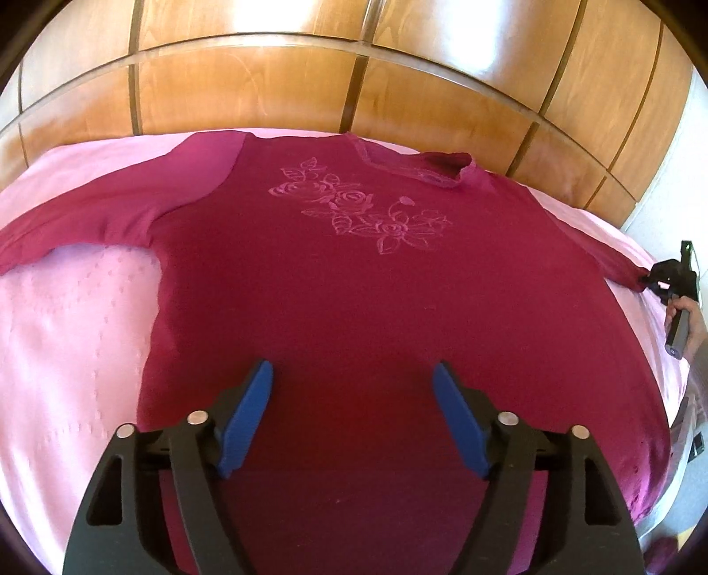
<question>Find the distance between the wooden headboard located at (275,84) and the camera.</question>
<answer>The z-distance from the camera to the wooden headboard located at (275,84) is 31.7 cm.</answer>
<question>Find the distance between the spot at pixel (323,517) and the camera.</question>
<answer>The z-distance from the camera to the spot at pixel (323,517) is 7.3 cm.</answer>
<question>Find the distance between the spot at pixel (221,181) and the camera.</question>
<answer>The z-distance from the camera to the spot at pixel (221,181) is 17.3 cm.</answer>
